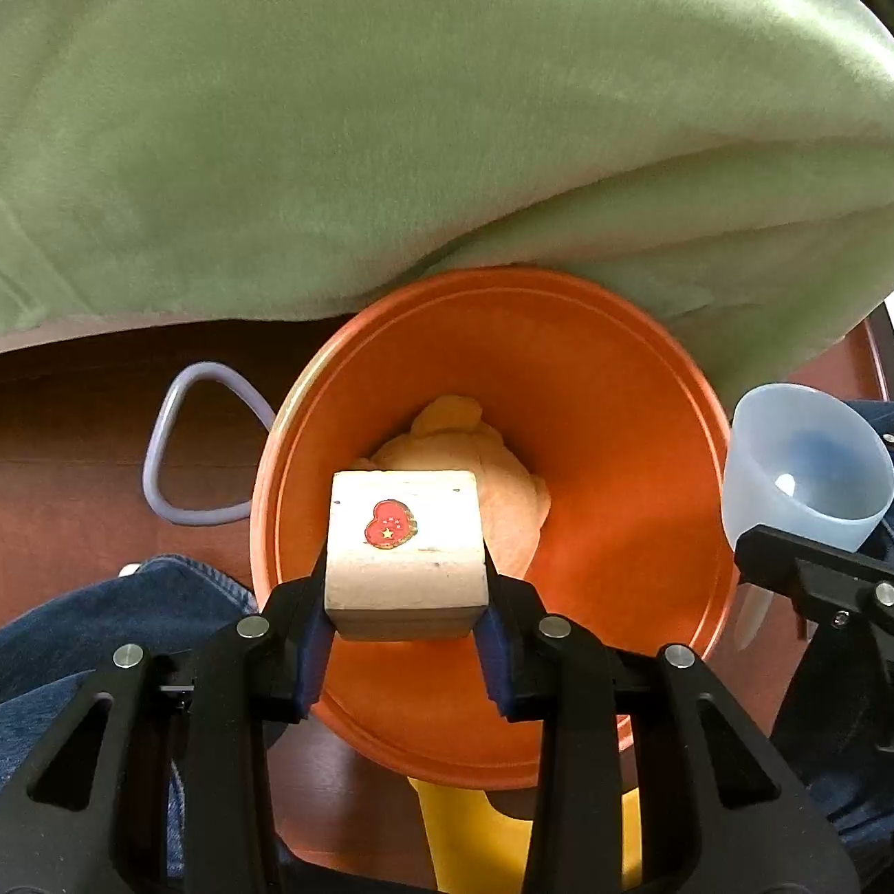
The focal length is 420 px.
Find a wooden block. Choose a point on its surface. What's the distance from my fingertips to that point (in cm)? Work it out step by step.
Where the fingertips would meet: pixel (405, 557), depth ≈ 13.1 cm
Wooden block: pixel (407, 551), depth ≈ 8.9 cm
Ahead = object depth - fingertip depth = 8.9 - 13.1 = -4.2 cm
Right of the fingertips ≈ 0.1 cm
Down from the fingertips ≈ -1.3 cm
Distance = √(ahead² + right² + down²) = √((-4.2)² + 0.1² + (-1.3)²) = 4.4 cm
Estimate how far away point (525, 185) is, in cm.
11.2
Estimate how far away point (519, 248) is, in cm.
15.6
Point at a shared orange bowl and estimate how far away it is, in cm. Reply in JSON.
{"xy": [610, 482], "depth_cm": 28.0}
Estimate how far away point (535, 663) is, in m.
0.07
